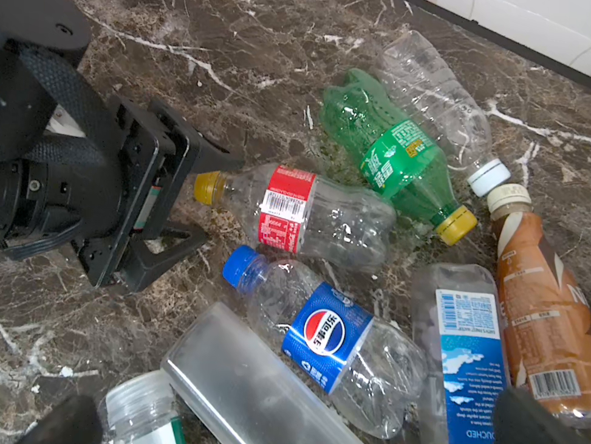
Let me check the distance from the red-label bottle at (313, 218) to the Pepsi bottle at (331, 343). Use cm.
8.3cm
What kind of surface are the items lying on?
Dark brown marble-patterned surface
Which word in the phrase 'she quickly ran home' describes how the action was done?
The word 'quickly' describes how she ran.
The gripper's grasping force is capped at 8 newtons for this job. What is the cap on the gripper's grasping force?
The grasping force is capped at 8 newtons.
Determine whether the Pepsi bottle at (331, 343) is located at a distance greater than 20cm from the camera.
Yes
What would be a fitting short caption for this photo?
Gripper beside assorted plastic drink bottles
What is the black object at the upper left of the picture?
A robotic gripper
